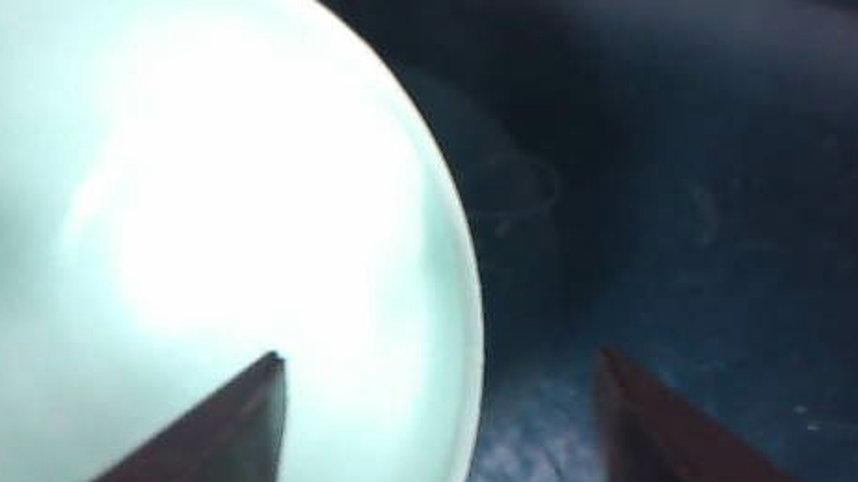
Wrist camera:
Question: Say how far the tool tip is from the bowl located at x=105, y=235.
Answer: roughly 8.9 cm

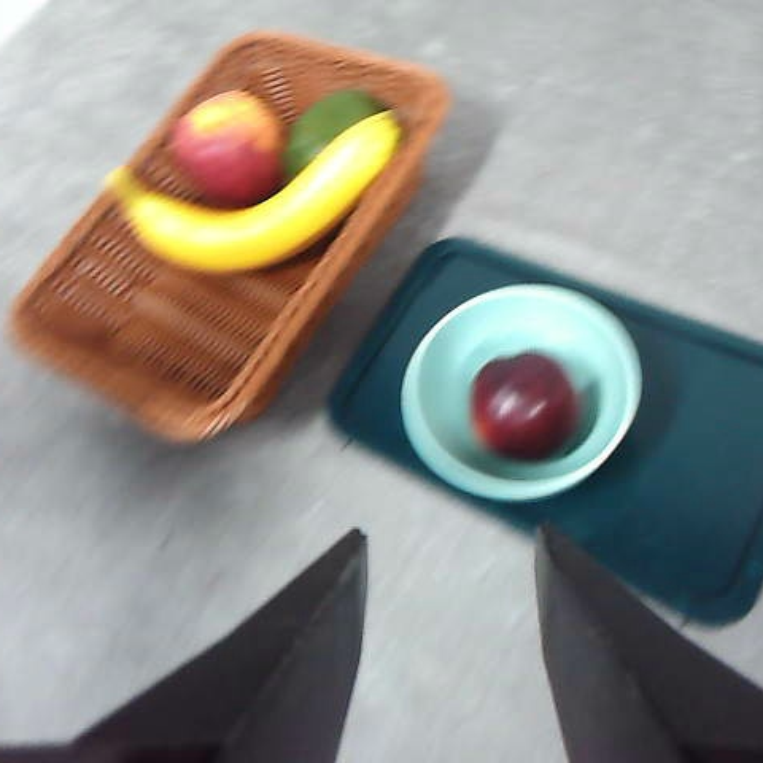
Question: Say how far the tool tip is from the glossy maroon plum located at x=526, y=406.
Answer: roughly 24.4 cm

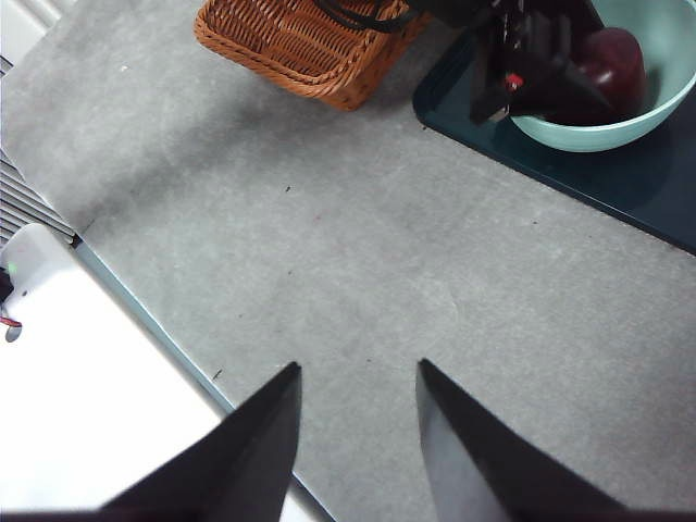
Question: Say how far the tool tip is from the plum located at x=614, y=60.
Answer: roughly 26.1 cm

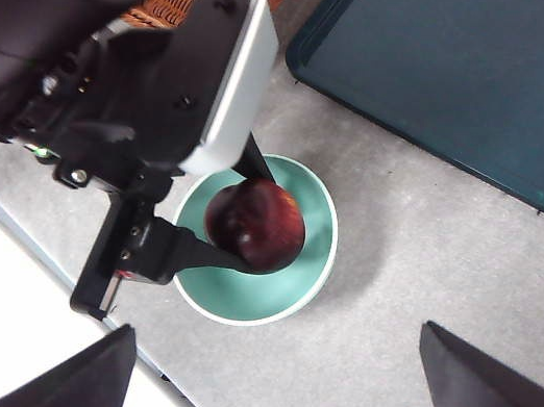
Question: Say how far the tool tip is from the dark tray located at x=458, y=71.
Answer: roughly 31.1 cm

